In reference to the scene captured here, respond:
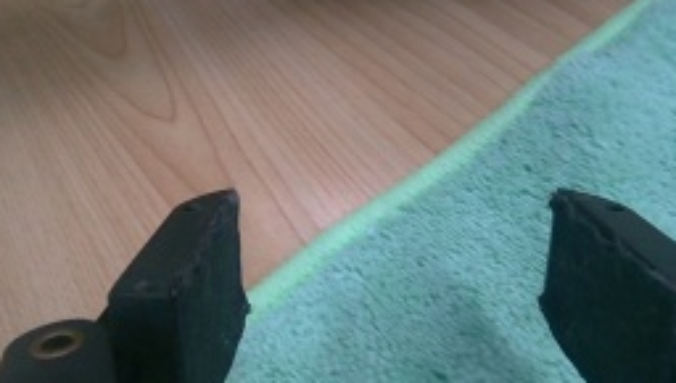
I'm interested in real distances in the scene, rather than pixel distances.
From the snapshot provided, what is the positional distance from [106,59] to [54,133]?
0.035 m

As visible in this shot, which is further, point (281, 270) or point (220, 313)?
point (281, 270)

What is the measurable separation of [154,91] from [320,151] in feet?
0.203

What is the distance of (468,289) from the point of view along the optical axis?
5.38 inches

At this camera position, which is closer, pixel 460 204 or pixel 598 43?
pixel 460 204

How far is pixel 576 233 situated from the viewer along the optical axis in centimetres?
9.0

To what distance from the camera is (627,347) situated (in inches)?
3.01

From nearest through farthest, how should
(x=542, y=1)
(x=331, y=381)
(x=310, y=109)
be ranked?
(x=331, y=381), (x=310, y=109), (x=542, y=1)

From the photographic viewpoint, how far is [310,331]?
5.24 inches

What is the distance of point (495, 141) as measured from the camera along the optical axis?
163mm

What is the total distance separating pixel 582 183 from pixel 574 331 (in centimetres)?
7.2

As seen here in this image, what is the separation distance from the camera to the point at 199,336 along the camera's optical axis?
0.248ft

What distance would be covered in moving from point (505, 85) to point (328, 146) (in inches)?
2.29

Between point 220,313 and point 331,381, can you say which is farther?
point 331,381

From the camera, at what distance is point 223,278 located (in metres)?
0.088

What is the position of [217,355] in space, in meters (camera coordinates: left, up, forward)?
(0.017, -0.024, 0.083)

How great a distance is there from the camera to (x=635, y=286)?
0.075 m

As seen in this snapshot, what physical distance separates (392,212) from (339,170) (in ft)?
0.068

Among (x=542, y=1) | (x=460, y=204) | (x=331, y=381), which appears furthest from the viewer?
(x=542, y=1)

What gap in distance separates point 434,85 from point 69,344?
138mm

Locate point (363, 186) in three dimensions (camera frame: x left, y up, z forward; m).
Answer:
(-0.007, 0.001, 0.157)

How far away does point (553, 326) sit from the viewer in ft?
0.318

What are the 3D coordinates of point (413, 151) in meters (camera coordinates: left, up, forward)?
(-0.021, 0.011, 0.163)
